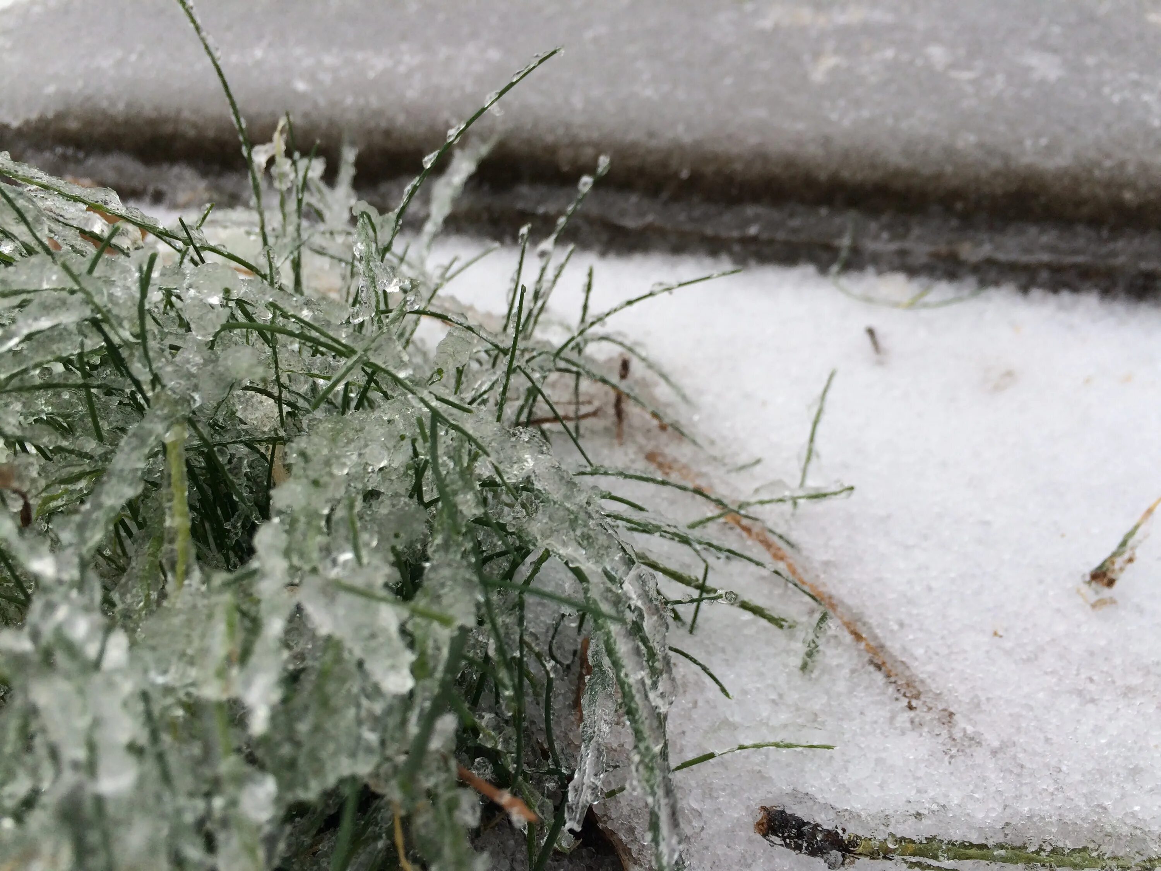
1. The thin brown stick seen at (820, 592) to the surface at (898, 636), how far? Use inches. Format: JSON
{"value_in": 0.7}
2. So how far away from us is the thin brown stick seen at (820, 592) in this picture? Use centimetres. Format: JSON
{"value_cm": 24.8}
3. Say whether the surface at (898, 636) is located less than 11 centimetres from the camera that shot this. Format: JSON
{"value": false}
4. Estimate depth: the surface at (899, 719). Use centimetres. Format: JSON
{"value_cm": 22.7}
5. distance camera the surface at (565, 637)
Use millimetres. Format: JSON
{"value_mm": 233}
